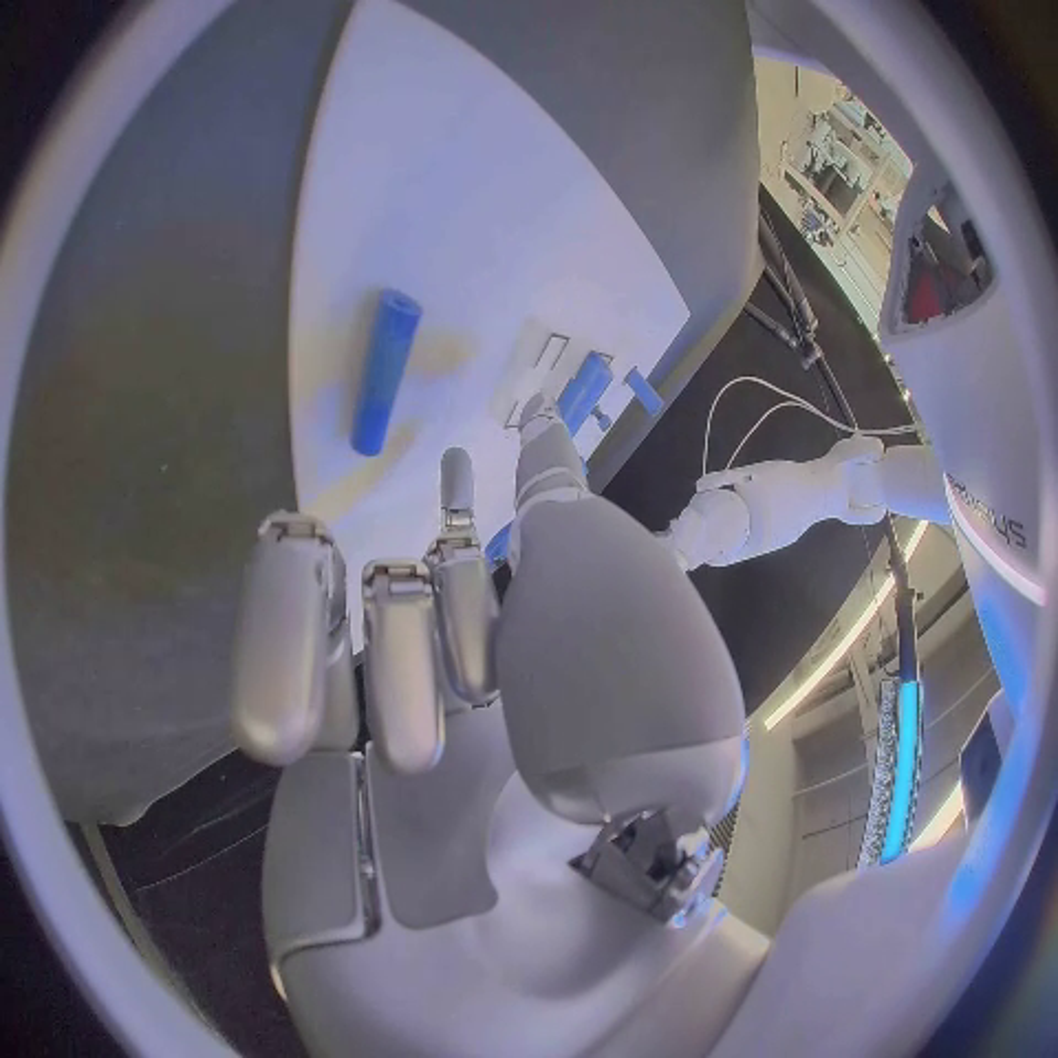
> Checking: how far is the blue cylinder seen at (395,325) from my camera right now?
7.9 centimetres
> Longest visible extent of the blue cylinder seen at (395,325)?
4.9 centimetres
